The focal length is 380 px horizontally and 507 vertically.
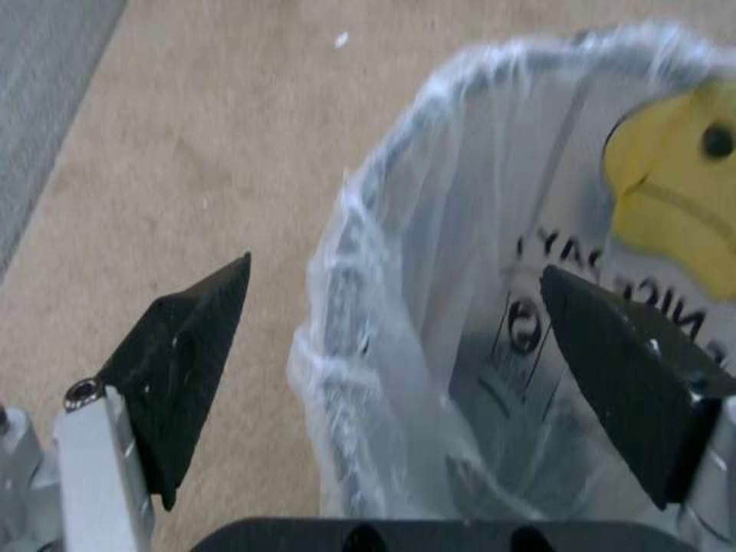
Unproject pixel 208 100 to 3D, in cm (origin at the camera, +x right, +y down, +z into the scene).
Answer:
(-24.0, -20.0, 55.4)

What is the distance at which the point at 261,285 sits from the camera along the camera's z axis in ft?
1.438

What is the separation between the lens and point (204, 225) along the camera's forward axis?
1.553 ft

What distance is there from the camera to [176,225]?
47.6cm

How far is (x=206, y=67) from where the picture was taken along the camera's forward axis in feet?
1.903

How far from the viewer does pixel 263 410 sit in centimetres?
38.8

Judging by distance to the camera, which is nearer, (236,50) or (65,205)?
(65,205)

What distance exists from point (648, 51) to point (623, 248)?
0.077 m

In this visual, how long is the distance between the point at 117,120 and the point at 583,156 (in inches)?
24.32

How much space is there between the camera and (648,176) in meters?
0.193

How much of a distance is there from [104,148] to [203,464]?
390mm

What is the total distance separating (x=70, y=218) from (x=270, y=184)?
0.268m

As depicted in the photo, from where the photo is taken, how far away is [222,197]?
1.600 ft

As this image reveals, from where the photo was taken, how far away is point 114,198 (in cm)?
49.8

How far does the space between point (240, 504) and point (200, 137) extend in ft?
1.229

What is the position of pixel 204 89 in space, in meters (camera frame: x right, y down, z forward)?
(-0.251, -0.216, 0.562)

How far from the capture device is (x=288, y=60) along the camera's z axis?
0.570 metres

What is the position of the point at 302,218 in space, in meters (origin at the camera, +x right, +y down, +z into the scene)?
(-0.085, -0.057, 0.469)

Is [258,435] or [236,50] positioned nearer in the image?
[258,435]

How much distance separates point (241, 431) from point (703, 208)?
382mm

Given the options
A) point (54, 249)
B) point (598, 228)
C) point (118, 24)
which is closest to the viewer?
point (598, 228)

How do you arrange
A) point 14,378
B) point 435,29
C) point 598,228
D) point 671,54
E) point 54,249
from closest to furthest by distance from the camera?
1. point 671,54
2. point 598,228
3. point 14,378
4. point 54,249
5. point 435,29

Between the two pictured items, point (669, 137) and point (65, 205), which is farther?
point (65, 205)
